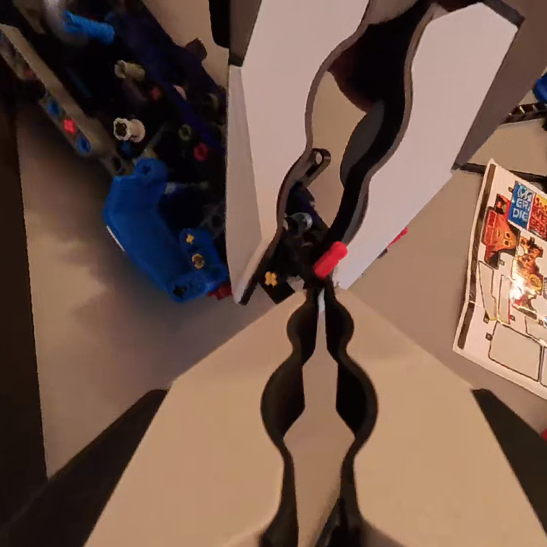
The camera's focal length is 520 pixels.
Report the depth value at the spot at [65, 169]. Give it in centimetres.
22.3 centimetres

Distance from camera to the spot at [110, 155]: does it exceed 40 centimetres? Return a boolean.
false

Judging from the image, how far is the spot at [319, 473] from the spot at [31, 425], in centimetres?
10.2 centimetres

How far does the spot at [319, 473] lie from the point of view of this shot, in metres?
0.193 metres

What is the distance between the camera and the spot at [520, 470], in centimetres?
7.2 centimetres

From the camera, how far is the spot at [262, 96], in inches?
5.5 inches

